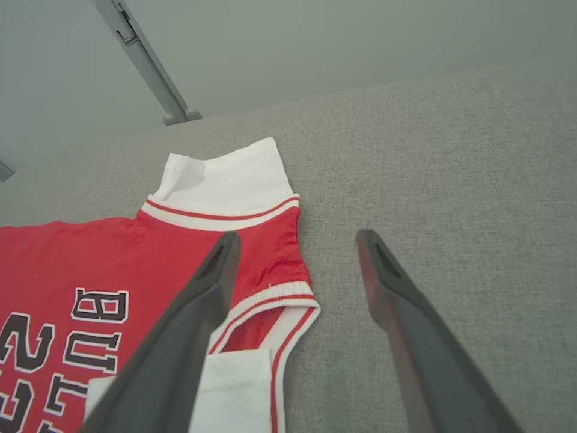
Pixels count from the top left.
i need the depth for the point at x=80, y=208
About 13.4 in.
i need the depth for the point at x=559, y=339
About 5.6 in.
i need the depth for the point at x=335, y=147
About 10.9 in.
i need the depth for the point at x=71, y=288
About 10.0 in.
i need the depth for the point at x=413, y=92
About 12.0 in.
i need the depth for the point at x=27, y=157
About 41.5 in.
